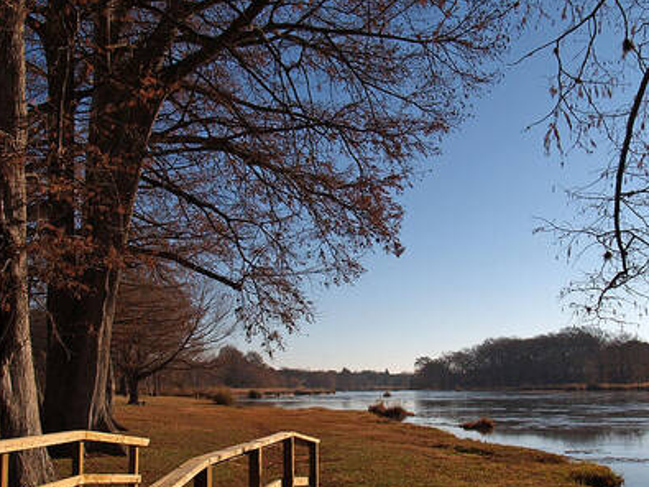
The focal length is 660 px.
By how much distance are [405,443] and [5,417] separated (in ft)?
43.4

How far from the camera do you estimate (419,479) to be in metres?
11.3

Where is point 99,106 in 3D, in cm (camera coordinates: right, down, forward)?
(-364, -221, 1136)

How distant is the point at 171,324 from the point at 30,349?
2275cm

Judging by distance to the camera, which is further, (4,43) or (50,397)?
(50,397)

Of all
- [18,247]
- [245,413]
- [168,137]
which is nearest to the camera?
[18,247]

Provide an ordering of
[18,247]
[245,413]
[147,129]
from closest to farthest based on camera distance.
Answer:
[18,247], [147,129], [245,413]

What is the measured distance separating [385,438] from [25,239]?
14.9 metres

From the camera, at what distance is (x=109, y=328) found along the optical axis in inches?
467

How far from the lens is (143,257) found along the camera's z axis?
352 inches

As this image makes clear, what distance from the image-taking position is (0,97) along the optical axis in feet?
26.3

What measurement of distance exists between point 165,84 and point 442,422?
94.4 feet

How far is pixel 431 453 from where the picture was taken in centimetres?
1610

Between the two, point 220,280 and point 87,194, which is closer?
point 87,194

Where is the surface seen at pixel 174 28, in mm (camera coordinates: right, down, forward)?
(-2127, -3070, 10011)

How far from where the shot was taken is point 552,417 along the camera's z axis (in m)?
35.3

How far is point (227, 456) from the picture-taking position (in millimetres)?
4804

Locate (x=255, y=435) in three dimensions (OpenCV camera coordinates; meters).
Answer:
(-1.90, 5.33, 18.38)

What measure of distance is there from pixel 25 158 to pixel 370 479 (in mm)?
7322

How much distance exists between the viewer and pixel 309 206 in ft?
38.5

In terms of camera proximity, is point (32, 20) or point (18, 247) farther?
point (32, 20)

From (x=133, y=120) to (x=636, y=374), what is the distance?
7422cm

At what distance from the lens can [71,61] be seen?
8.72 metres
